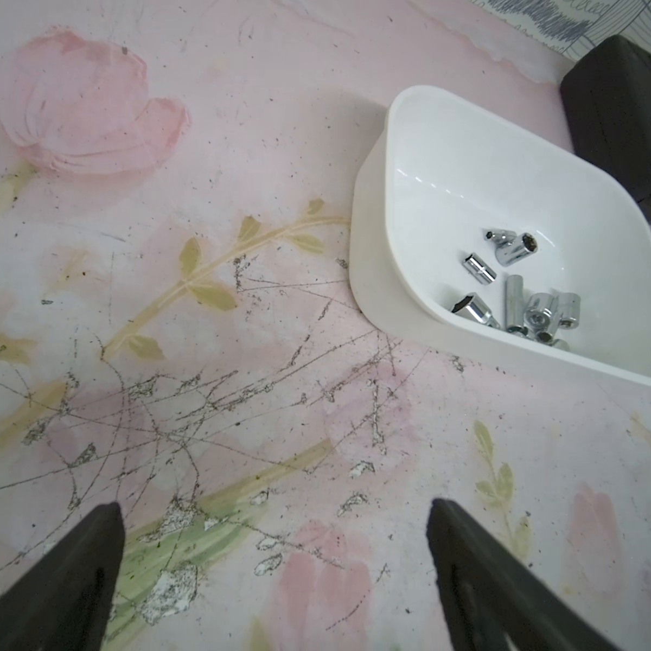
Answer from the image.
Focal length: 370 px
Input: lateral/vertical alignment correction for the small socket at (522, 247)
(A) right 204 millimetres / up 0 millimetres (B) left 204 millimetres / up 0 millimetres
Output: (A) right 204 millimetres / up 0 millimetres
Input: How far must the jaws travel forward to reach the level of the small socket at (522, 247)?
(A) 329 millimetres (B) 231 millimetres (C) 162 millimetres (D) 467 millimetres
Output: (B) 231 millimetres
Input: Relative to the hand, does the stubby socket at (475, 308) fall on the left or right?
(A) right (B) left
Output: (A) right
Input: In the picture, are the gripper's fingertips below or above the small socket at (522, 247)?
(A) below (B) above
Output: (A) below
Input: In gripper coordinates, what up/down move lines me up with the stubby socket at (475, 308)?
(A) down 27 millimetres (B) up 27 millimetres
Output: (A) down 27 millimetres
